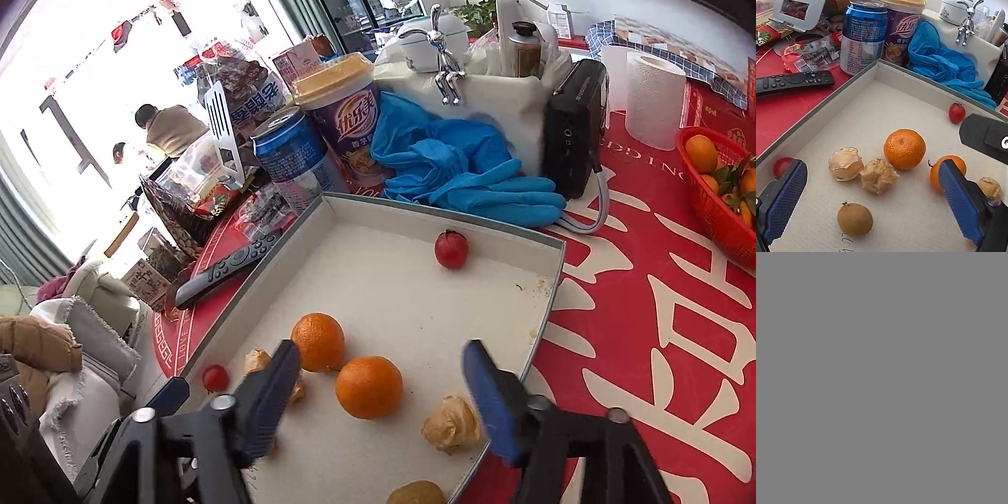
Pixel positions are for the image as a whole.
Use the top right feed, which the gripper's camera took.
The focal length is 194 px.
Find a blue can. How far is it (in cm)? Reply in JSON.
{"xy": [863, 37], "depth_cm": 24.4}
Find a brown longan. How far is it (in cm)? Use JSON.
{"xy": [855, 219], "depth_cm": 11.6}
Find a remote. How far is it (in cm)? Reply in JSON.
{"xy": [779, 84], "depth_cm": 22.5}
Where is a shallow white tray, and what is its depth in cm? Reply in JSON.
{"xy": [845, 97], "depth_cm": 22.3}
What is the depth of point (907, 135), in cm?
16.7
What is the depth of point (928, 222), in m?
0.141
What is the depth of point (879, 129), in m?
0.213
